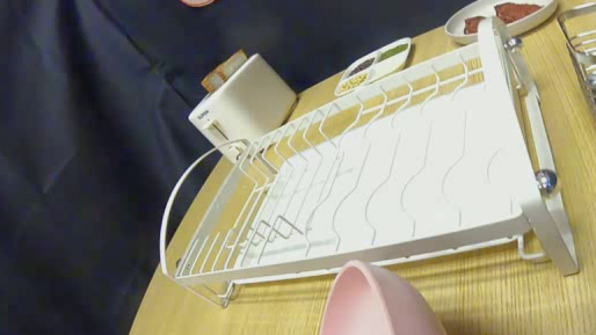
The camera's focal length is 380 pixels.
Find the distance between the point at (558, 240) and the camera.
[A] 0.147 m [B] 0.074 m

[A]

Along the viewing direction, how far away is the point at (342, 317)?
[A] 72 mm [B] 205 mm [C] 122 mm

[B]

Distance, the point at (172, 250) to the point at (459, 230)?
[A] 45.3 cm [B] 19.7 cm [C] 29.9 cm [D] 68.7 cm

[D]

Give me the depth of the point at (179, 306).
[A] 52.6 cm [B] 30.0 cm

[A]

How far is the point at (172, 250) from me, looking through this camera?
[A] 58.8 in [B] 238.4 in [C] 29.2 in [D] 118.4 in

[C]

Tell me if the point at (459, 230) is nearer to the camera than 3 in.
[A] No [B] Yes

[A]

